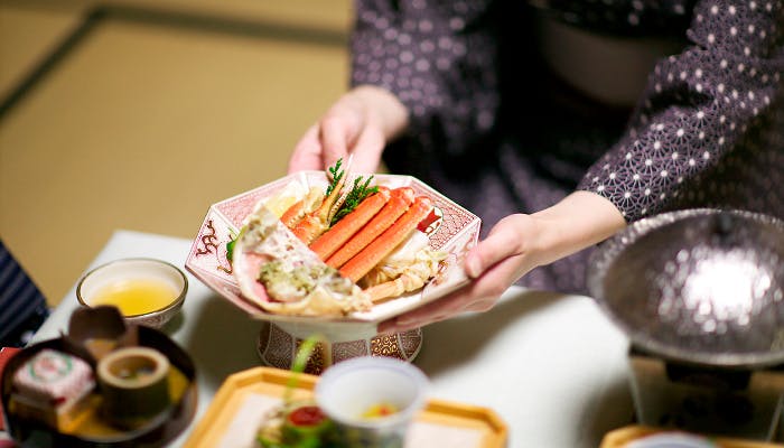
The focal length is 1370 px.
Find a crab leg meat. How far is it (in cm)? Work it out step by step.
Position in the image: (386, 241)
Endpoints: (346, 277), (431, 201)
Apparent span = sqrt((431 - 346)^2 + (277 - 201)^2) = 114 px
True span ≈ 9.4 cm
Distance = focal length * true span / apparent span = 1370 * 9.4 / 114 = 113.0 cm
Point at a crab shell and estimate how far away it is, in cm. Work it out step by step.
Position in the image: (295, 253)
Endpoints: (238, 239), (363, 310)
Apparent span = sqrt((363 - 238)^2 + (310 - 239)^2) = 144 px
True span ≈ 11.3 cm
Distance = focal length * true span / apparent span = 1370 * 11.3 / 144 = 107.5 cm
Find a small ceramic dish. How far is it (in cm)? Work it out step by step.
Position in the image: (136, 289)
Endpoints: (77, 285), (185, 294)
Apparent span = sqrt((185 - 77)^2 + (294 - 285)^2) = 108 px
True span ≈ 9.4 cm
Distance = focal length * true span / apparent span = 1370 * 9.4 / 108 = 119.2 cm
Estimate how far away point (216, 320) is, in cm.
119.9
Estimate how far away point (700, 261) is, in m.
0.982
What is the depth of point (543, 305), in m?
1.216
